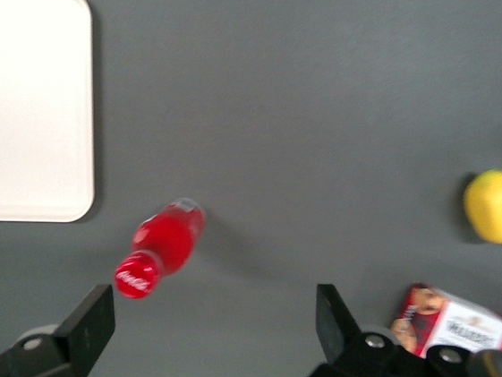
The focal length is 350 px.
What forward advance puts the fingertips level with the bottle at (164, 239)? 12.7 centimeters forward.
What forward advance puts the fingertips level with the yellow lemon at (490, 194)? 21.3 centimeters forward.
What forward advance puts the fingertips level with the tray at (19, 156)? 25.9 centimeters forward.
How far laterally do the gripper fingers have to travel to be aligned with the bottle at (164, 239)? From here, 4.8 centimeters to the left.
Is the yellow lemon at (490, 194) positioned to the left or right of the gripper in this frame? Confirmed: right.
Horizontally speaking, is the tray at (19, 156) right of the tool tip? no
